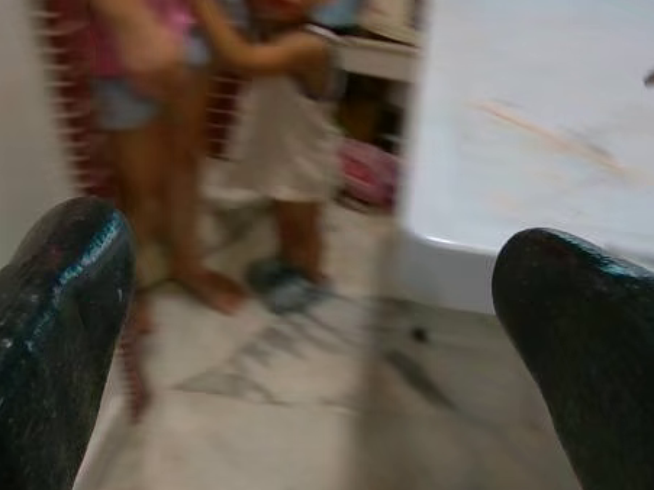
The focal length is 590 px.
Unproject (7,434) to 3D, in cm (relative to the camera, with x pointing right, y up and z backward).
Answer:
(-3.2, -1.9, -5.8)

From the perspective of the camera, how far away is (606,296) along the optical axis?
0.080 m

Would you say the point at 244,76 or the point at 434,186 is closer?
the point at 434,186

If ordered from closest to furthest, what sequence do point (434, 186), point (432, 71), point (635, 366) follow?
point (635, 366), point (434, 186), point (432, 71)

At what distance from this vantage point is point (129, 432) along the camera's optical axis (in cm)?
98.3

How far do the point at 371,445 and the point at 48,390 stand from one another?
3.277ft

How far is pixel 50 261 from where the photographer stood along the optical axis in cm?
7.5

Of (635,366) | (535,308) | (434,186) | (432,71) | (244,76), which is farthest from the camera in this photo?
(244,76)

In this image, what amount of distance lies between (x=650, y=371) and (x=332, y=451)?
98.0 cm

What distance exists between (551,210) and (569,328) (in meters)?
0.270

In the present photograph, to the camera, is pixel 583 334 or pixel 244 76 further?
pixel 244 76

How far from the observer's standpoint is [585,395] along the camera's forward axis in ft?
0.267

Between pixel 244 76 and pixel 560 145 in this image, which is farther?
pixel 244 76

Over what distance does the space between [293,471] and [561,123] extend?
0.733 m

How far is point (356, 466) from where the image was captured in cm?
97.9

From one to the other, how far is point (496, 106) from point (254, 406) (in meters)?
0.765

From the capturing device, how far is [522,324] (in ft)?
0.322

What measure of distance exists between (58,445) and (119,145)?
2.715ft

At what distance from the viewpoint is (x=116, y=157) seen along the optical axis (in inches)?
33.23

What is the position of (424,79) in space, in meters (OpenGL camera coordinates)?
(0.077, 0.133, -0.473)

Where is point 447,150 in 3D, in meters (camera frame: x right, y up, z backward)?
(0.076, 0.061, -0.383)

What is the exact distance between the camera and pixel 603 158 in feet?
1.276

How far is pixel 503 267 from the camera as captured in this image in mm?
106
